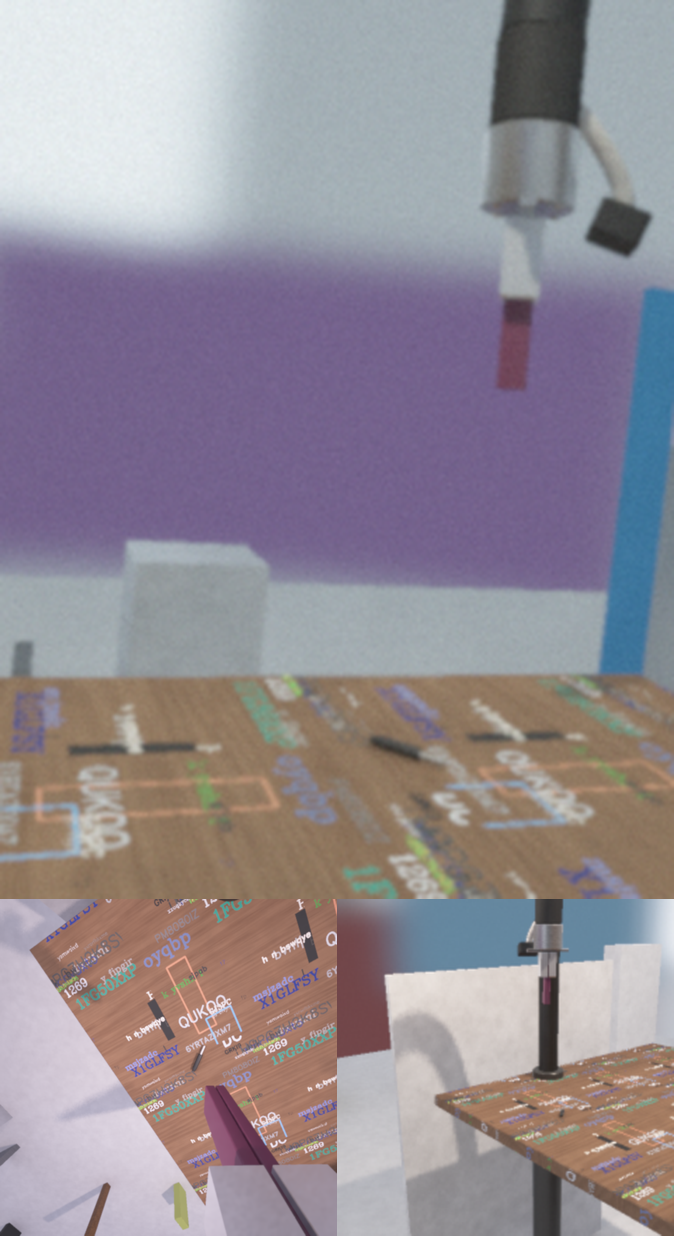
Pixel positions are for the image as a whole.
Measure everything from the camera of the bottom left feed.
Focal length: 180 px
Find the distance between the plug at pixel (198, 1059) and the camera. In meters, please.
approx. 0.347 m
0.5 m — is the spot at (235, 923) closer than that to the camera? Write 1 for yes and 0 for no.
1
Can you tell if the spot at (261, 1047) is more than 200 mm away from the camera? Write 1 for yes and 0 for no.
1
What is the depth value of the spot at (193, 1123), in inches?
approx. 15.8 in
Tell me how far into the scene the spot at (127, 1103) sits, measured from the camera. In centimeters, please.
approx. 141.7 cm
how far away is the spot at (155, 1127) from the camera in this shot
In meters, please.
approx. 0.404 m
